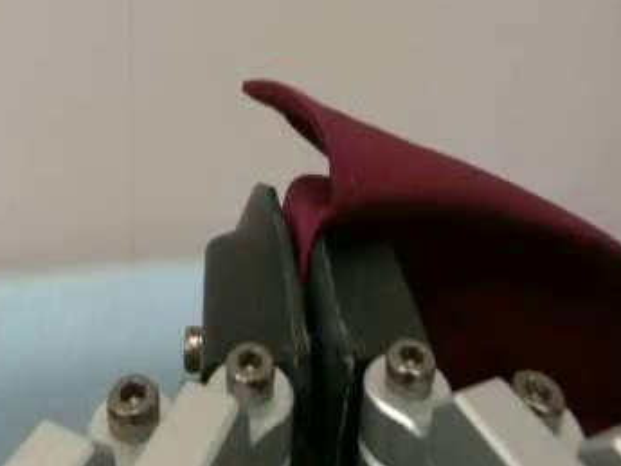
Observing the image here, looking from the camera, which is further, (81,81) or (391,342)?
(81,81)

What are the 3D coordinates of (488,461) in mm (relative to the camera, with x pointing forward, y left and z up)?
(77, -22, -22)

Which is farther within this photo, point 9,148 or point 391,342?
point 9,148

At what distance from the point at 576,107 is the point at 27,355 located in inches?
23.60

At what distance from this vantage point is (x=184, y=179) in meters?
0.54

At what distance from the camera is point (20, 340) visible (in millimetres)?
449

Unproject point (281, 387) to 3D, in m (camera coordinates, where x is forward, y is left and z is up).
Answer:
(0.093, 0.005, -0.018)

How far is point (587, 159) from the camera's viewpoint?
0.71m

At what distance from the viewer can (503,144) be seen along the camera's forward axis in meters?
0.66

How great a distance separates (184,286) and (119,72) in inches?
6.05

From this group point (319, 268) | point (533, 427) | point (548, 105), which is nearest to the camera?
point (533, 427)

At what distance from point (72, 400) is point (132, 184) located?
0.523ft

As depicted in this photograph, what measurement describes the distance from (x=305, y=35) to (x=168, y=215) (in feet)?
0.59

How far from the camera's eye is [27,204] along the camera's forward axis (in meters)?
0.49

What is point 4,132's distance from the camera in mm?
467

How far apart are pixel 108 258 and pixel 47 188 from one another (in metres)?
0.07

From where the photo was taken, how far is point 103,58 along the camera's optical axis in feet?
1.59

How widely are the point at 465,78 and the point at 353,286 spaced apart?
55.0cm

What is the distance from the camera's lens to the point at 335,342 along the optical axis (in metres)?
0.10

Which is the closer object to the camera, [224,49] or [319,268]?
[319,268]

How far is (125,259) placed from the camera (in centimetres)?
53.7

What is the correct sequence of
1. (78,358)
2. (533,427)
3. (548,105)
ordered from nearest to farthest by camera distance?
(533,427), (78,358), (548,105)

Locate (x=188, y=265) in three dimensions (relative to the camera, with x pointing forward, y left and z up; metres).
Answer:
(0.538, 0.117, -0.023)
